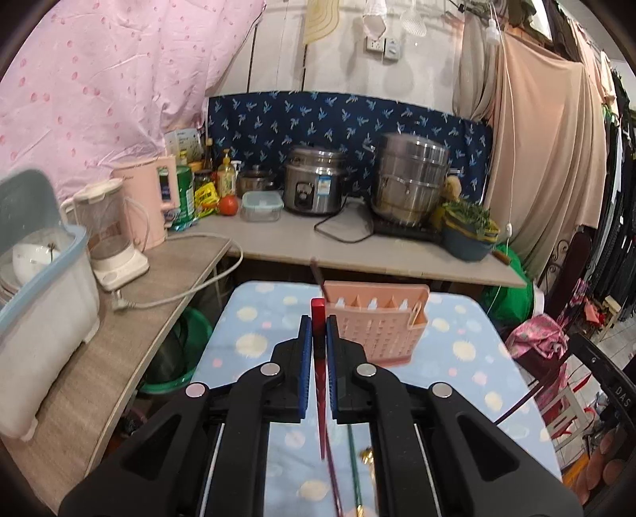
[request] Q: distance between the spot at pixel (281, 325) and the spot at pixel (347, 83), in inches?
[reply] 45.7 in
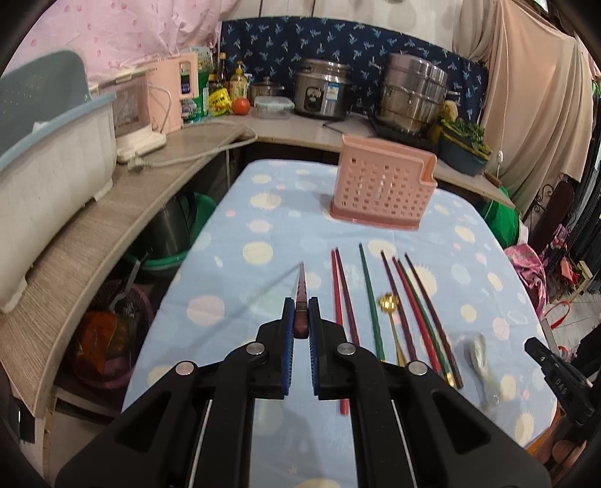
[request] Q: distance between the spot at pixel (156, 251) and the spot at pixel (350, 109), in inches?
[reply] 45.2 in
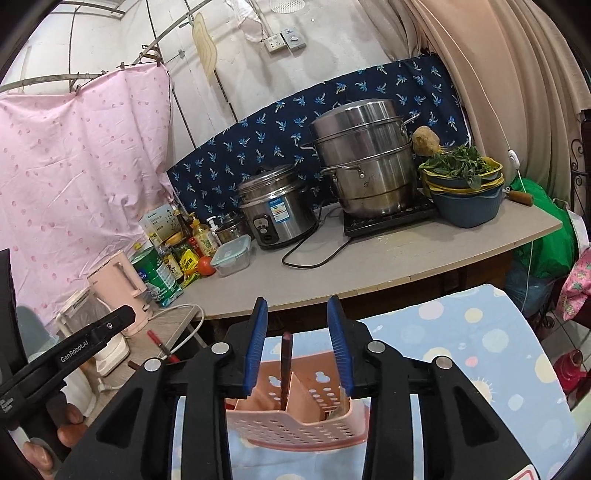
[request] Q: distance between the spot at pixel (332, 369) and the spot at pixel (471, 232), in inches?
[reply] 19.4 in
